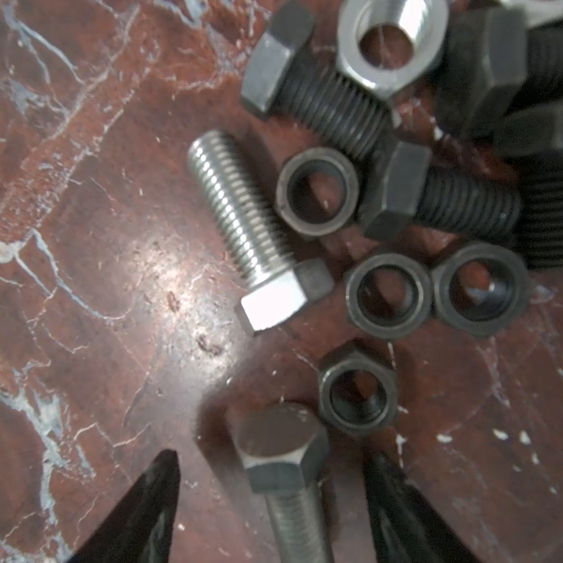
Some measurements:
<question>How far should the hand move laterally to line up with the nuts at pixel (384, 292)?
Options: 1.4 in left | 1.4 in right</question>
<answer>1.4 in right</answer>
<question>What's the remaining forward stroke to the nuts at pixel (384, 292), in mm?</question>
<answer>18 mm</answer>
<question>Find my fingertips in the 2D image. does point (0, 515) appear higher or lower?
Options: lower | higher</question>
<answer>lower</answer>
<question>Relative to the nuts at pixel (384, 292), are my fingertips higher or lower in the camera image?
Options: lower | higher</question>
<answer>lower</answer>
